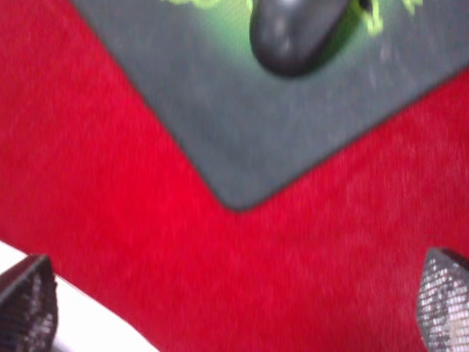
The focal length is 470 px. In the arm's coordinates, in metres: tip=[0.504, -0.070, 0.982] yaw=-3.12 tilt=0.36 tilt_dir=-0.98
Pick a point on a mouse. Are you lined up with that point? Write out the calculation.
Mouse: at (298, 12)
Going straight down, the gripper lands at: (277, 177)
Error right in the image ≈ 0.012 m
Error up in the image ≈ 0.108 m
Image right, in the arm's axes = (cos(yaw), sin(yaw)) = (cos(-3.12), sin(-3.12)) = (-1.000, -0.022)
Image up, in the arm's axes = (-sin(yaw), cos(yaw)) = (0.022, -1.000)
Move = error right × image right + error up × image up = 0.012 × (-1.000, -0.022) + 0.108 × (0.022, -1.000) = (-0.010, -0.108) m
New position = tip + move = (0.504, -0.070) + (-0.010, -0.108) = (0.494, -0.178) m
Length of the move = √((-0.010)² + (-0.108)²) = 0.108 m
Lined up (within 0.02 m)? 0.108 ≥ 0.02, so no
